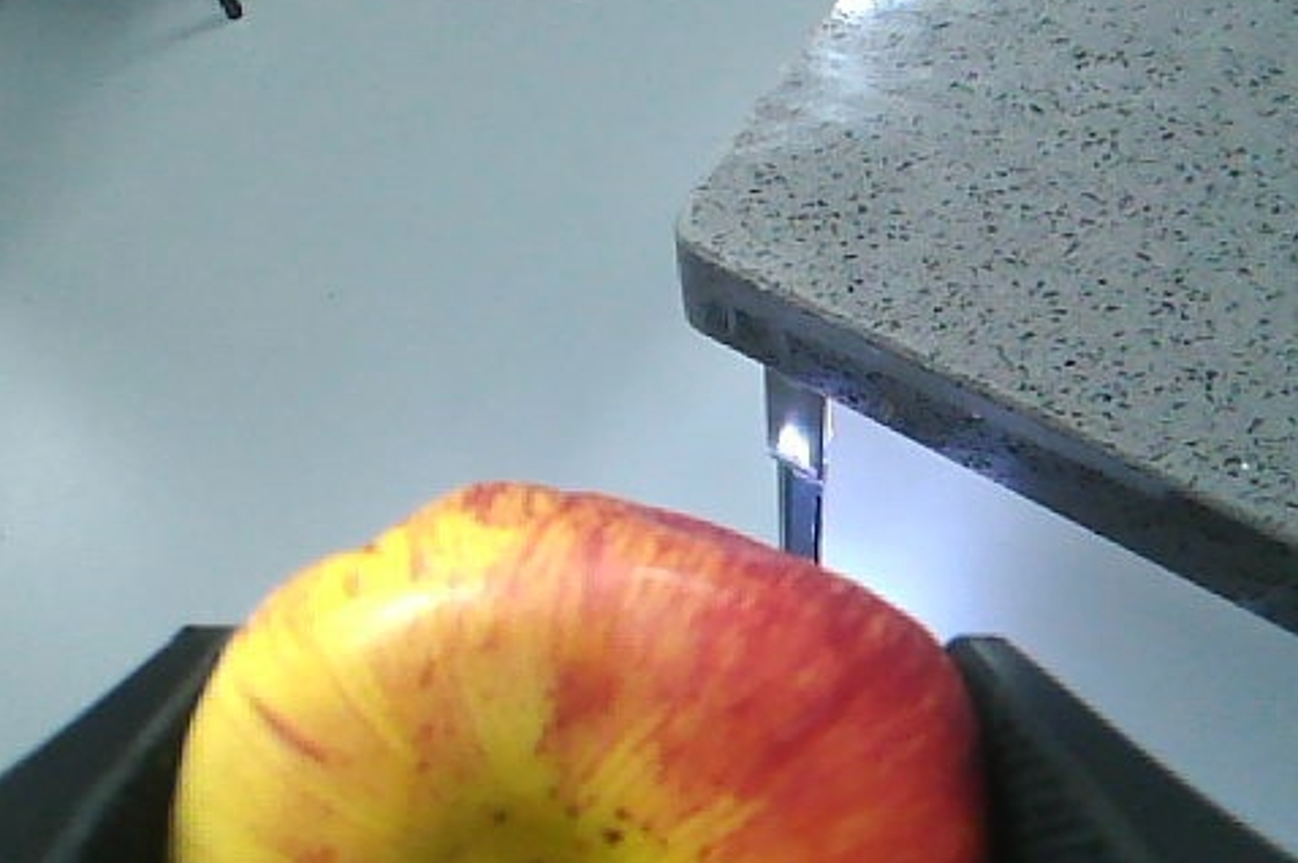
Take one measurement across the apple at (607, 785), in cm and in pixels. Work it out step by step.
Actual size ≈ 5.8 cm
Edge pixels: (177, 785), (978, 785)
Size in the image = 978 − 177 = 801 px
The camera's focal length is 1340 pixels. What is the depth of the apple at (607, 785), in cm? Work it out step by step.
Depth = focal length × actual size ÷ size in the image = 1340 × 5.8 ÷ 801 = 9.7 cm
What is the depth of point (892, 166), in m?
0.323
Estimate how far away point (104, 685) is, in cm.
122.2
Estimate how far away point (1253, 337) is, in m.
0.290
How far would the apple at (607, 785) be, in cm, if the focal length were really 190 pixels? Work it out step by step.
Depth = focal length × actual size ÷ size in the image = 190 × 5.8 ÷ 801 = 1.4 cm
